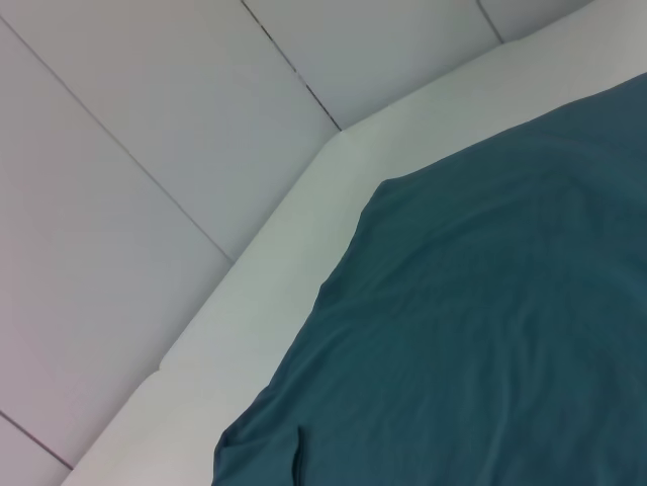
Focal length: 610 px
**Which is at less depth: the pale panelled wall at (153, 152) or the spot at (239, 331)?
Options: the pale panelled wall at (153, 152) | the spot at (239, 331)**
the spot at (239, 331)

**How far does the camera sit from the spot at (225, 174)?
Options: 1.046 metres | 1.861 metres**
1.046 metres

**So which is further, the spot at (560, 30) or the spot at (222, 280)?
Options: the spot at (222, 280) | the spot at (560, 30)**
the spot at (222, 280)

